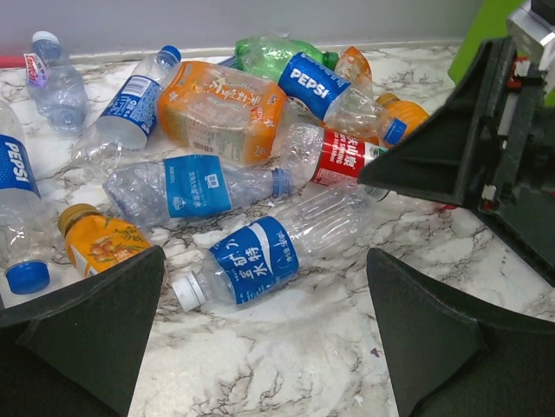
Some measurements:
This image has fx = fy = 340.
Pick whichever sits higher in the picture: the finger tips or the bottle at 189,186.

the bottle at 189,186

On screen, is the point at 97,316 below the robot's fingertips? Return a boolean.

true

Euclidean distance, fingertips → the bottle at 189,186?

231 millimetres

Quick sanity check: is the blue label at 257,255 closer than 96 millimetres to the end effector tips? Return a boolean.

false

